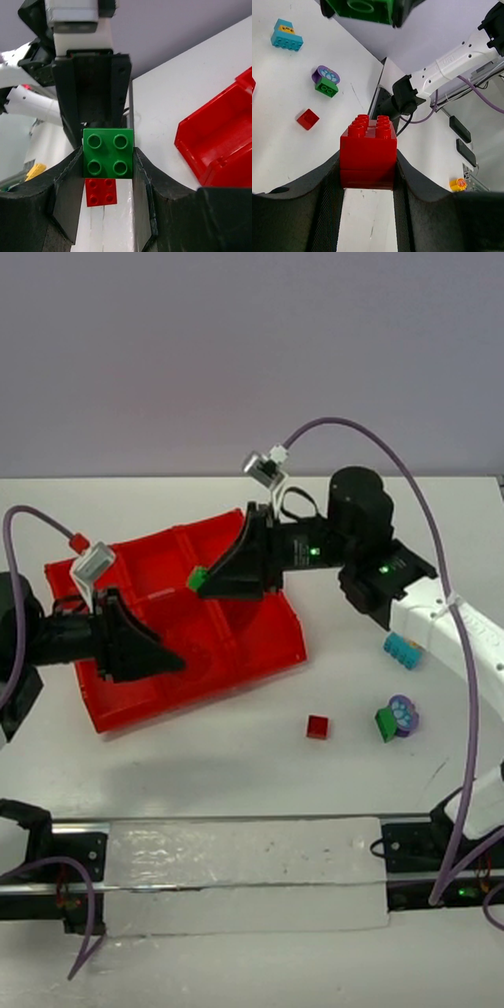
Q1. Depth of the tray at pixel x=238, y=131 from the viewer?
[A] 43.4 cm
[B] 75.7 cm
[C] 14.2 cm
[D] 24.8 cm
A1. A

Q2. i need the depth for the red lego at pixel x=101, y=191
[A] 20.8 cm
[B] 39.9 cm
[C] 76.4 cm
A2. A

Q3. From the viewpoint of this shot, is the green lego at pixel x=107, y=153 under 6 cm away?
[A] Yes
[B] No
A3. B

